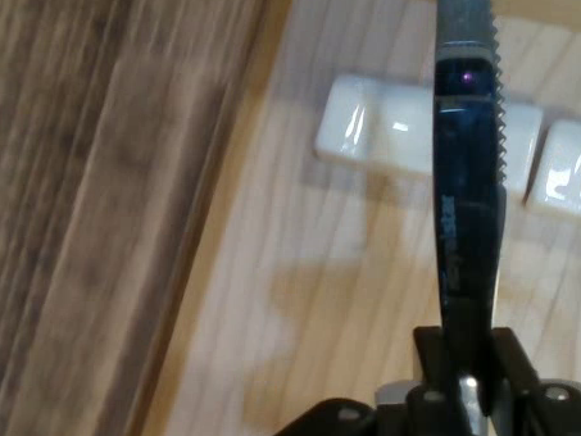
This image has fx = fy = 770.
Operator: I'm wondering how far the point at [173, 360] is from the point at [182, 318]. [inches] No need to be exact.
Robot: Taking depth into account, the point at [182, 318] and the point at [173, 360] are 1 in apart.
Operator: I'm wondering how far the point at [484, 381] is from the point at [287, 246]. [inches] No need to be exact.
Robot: Taking depth into account, the point at [287, 246] and the point at [484, 381] are 10 in apart.
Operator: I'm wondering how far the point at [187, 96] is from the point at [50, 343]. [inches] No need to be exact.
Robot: Taking depth into account, the point at [50, 343] and the point at [187, 96] are 4 in apart.
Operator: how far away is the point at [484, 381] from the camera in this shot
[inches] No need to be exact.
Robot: From where the picture was taken, the point at [484, 381] is about 7 in away.
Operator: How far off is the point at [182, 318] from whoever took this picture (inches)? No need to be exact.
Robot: The point at [182, 318] sits 17 in from the camera.
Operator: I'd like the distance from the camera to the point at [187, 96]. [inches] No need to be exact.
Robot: The image puts the point at [187, 96] at a depth of 13 in.
